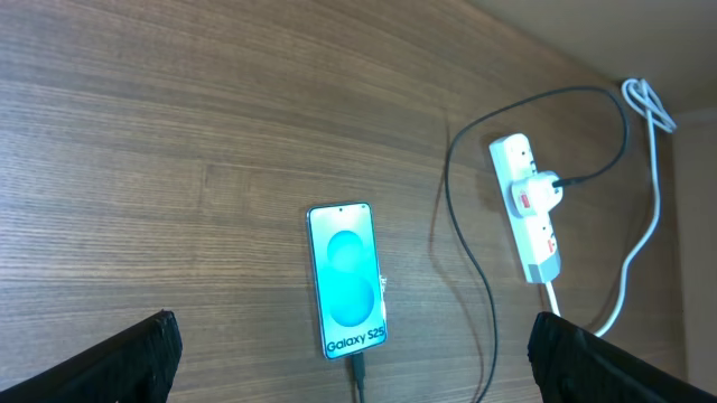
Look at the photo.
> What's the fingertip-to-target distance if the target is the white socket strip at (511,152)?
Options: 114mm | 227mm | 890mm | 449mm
449mm
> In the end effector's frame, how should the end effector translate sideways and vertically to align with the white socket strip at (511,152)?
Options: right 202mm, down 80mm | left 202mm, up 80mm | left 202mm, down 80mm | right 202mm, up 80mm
right 202mm, down 80mm
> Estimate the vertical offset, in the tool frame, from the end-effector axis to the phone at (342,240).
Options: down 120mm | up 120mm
down 120mm
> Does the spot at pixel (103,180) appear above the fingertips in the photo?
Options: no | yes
yes
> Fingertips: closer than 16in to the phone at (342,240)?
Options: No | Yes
Yes
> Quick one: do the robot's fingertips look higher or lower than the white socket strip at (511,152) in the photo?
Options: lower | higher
lower
